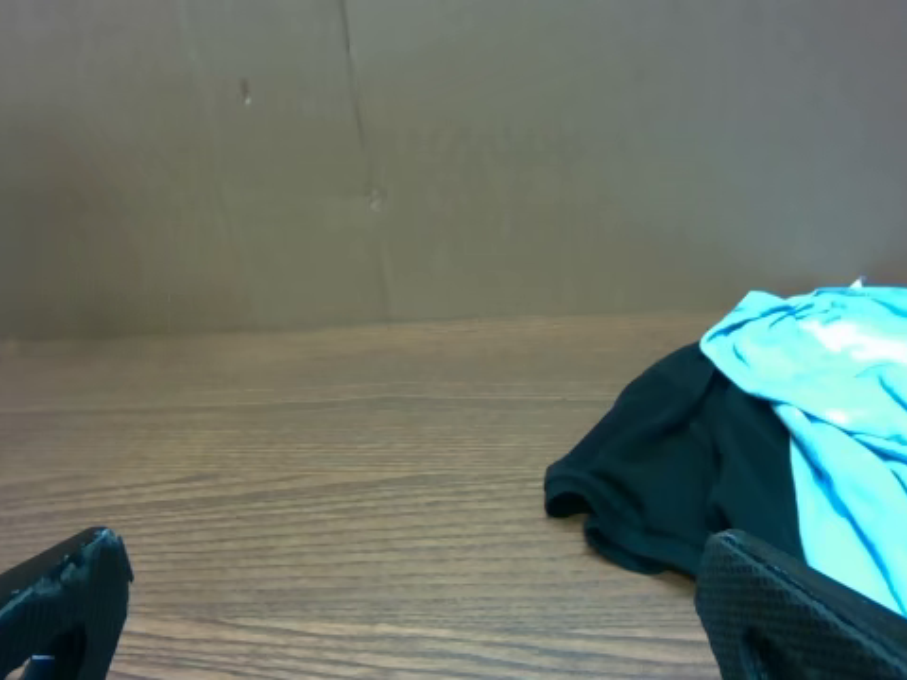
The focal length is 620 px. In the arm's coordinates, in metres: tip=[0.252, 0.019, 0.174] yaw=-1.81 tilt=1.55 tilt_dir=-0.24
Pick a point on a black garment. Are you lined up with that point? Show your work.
Black garment: pixel (673, 463)
Going straight down, the gripper lands: below the picture
Error right in the picture ≈ 0.140 m
Error up in the picture ≈ 0.229 m
Picture right, in the arm's axes = (cos(yaw), sin(yaw)) = (cos(-1.81), sin(-1.81)) = (-0.237, -0.972)
Picture up, in the arm's axes = (-sin(yaw), cos(yaw)) = (0.972, -0.237)
Move = error right · picture right + error up · picture up = 0.140 · (-0.237, -0.972) + 0.229 · (0.972, -0.237) = (0.189, -0.190) m
Target = tip + move = (0.252, 0.019) + (0.189, -0.190) = (0.441, -0.171) m
Length of the move = √(0.189² + (-0.190)²) = 0.268 m
Lined up (within 0.02 m)? 0.268 ≥ 0.02, so no
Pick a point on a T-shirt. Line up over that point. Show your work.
T-shirt: pixel (890, 407)
Going straight down, the gripper lands: below the picture
Error right in the picture ≈ 0.280 m
Error up in the picture ≈ 0.250 m
Picture right, in the arm's axes = (cos(yaw), sin(yaw)) = (cos(-1.81), sin(-1.81)) = (-0.237, -0.972)
Picture up, in the arm's axes = (-sin(yaw), cos(yaw)) = (0.972, -0.237)
Move = error right · picture right + error up · picture up = 0.280 · (-0.237, -0.972) + 0.250 · (0.972, -0.237) = (0.177, -0.331) m
Target = tip + move = (0.252, 0.019) + (0.177, -0.331) = (0.429, -0.312) m
Length of the move = √(0.177² + (-0.331)²) = 0.375 m
Lined up before moving (within 0.02 m)? 0.375 ≥ 0.02, so no
